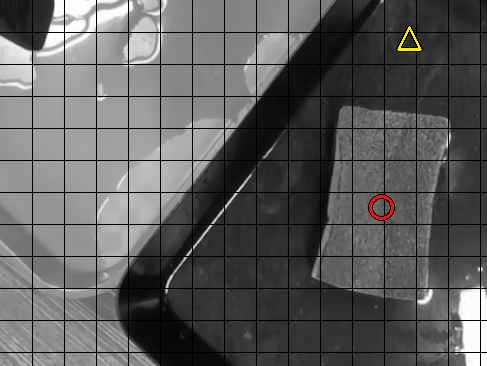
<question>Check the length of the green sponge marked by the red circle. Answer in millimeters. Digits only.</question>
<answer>92</answer>
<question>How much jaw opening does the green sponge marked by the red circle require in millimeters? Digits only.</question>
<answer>50</answer>
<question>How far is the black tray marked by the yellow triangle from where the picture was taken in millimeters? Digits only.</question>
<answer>260</answer>
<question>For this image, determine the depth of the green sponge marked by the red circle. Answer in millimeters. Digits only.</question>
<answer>223</answer>
